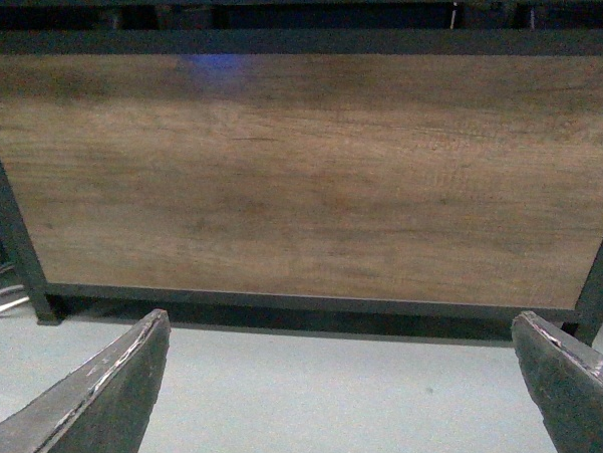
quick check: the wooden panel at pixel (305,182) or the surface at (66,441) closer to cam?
The surface at (66,441) is in front.

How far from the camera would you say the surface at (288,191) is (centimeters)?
I'd say 58.5cm.

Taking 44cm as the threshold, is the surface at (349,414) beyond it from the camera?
Yes.

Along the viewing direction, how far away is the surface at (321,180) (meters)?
Around 0.571m.

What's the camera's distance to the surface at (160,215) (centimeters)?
The depth is 62.7cm.

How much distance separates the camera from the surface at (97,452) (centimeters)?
It's about 7.2cm away.

